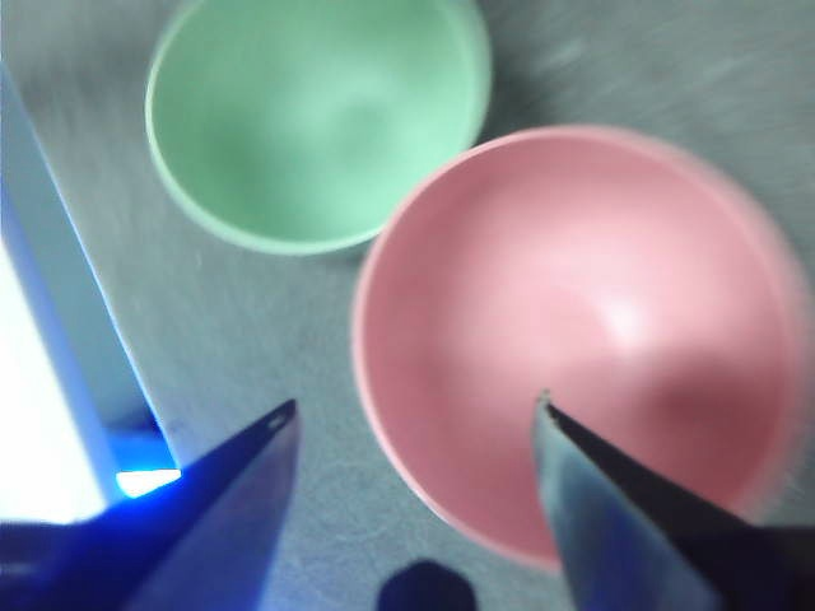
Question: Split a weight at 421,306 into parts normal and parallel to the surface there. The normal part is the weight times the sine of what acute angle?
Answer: about 30 deg

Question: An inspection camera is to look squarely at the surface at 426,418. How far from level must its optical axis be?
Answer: about 25 deg

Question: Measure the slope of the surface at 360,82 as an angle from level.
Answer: about 27 deg

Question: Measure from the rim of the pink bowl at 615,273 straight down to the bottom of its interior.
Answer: about 7 cm

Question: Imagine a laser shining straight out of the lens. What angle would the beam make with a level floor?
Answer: about 76 deg

